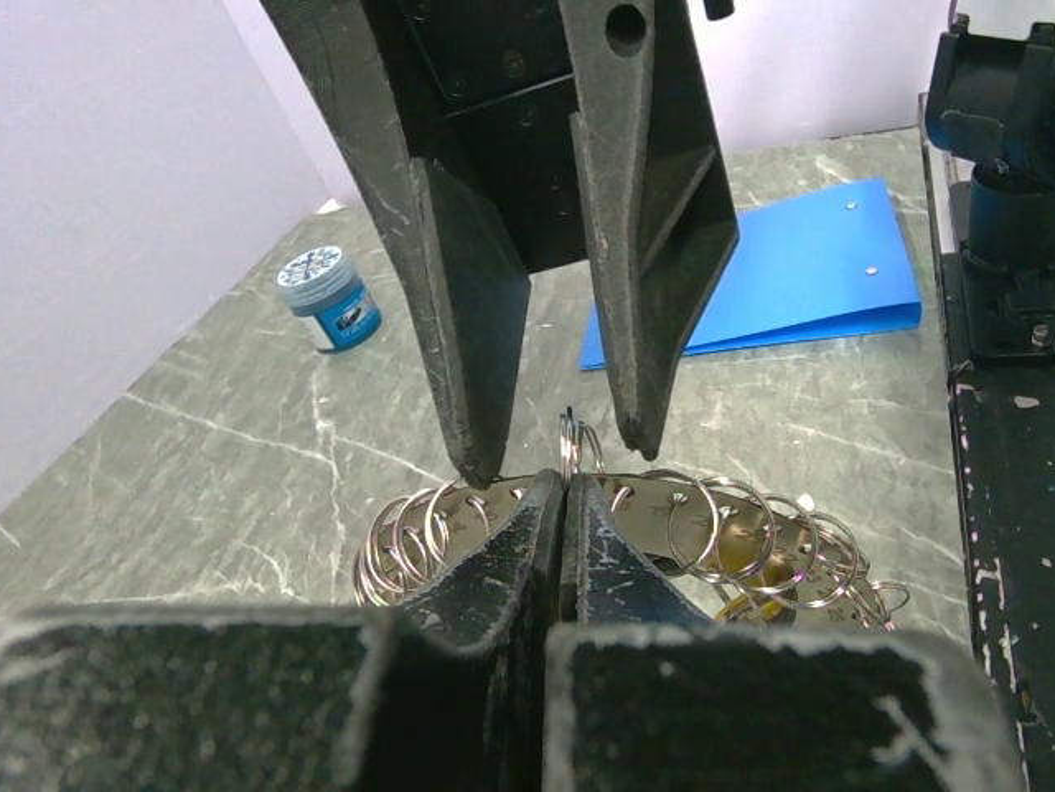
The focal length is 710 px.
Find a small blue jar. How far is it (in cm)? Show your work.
Pixel: (322, 287)
Edge pixels: (303, 255), (354, 345)
Apparent span = √((354 - 303)² + (345 - 255)²) = 103 px
Real span ≈ 8.6 cm
Distance = focal length · real span / apparent span = 710 · 8.6 / 103 = 59.3 cm
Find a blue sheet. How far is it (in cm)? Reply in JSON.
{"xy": [798, 292], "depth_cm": 47.4}
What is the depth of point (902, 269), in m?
0.454
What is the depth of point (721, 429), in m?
0.425
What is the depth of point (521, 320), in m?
0.187
